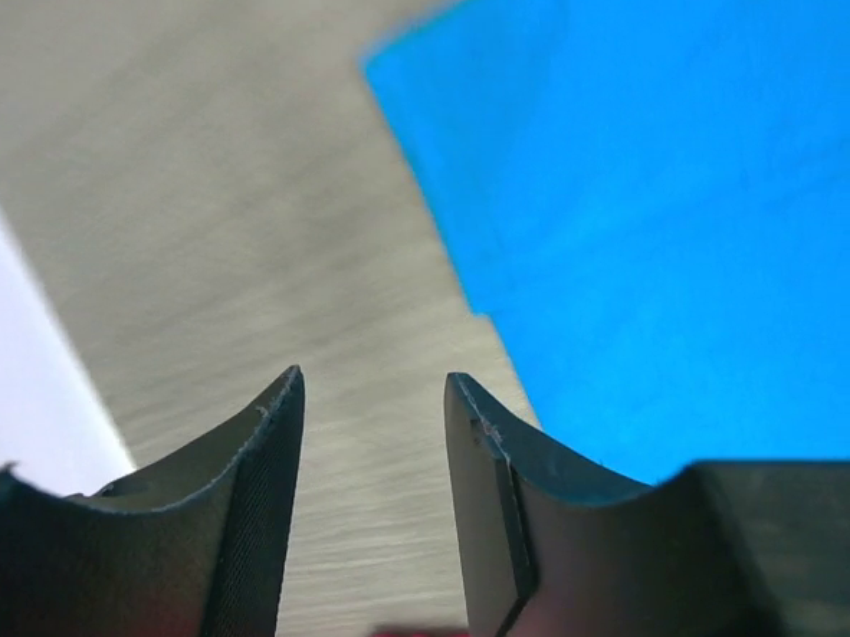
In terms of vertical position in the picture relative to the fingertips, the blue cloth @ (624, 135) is further up.
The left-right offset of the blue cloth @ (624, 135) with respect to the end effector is 3.6 inches to the right.
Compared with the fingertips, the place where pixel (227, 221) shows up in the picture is higher.
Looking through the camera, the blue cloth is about 8.2 inches away.
